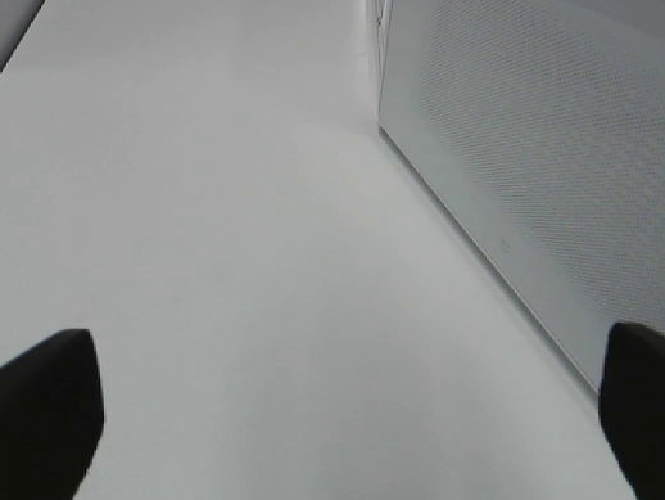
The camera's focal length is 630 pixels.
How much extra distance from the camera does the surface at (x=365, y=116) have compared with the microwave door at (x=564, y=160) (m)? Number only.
0.208
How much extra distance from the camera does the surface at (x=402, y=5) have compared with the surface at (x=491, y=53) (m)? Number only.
0.069
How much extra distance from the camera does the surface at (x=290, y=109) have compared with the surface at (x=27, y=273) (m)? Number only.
0.116
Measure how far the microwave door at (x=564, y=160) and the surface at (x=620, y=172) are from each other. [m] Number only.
0.038
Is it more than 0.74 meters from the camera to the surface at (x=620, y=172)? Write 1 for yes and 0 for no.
0
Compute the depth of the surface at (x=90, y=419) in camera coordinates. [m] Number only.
0.119
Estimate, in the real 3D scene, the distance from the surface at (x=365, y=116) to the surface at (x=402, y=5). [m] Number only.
0.127
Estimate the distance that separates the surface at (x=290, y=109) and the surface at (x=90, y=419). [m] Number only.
0.451
